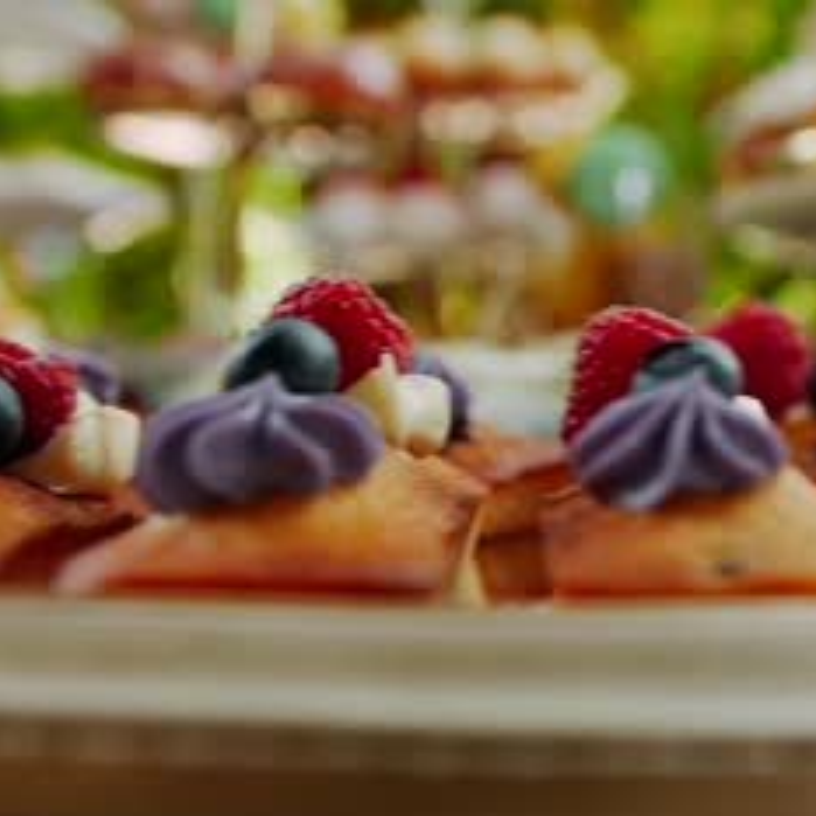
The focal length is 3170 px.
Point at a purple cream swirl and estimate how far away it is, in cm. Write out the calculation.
Pixel: (253, 450)
Opposite edges: (141, 464), (379, 432)
Apparent size = sqrt((379 - 141)**2 + (464 - 432)**2) = 240 px
Real size ~ 2.8 cm
Depth = focal length * real size / apparent size = 3170 * 2.8 / 240 = 37.0 cm
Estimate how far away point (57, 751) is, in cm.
30.9
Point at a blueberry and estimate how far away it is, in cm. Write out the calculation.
Pixel: (288, 358)
Opposite edges: (225, 369), (337, 358)
Apparent size = sqrt((337 - 225)**2 + (369 - 358)**2) = 113 px
Real size ~ 1.4 cm
Depth = focal length * real size / apparent size = 3170 * 1.4 / 113 = 39.3 cm
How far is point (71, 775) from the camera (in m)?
0.31
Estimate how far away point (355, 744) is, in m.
0.31
